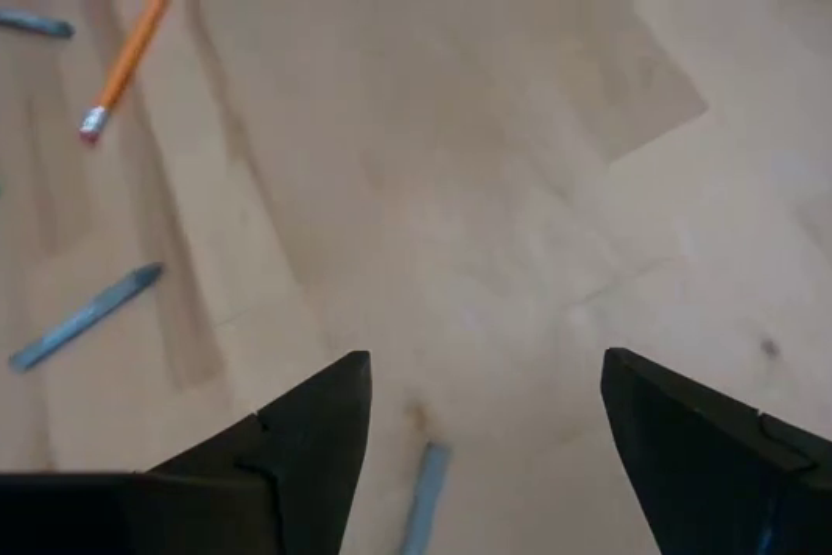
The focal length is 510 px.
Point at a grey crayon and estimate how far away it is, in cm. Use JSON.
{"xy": [114, 296], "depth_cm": 24.2}
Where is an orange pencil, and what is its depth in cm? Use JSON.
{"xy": [120, 70], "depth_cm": 27.9}
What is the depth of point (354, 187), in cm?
23.2
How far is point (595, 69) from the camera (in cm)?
22.0
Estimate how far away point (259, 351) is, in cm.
22.2
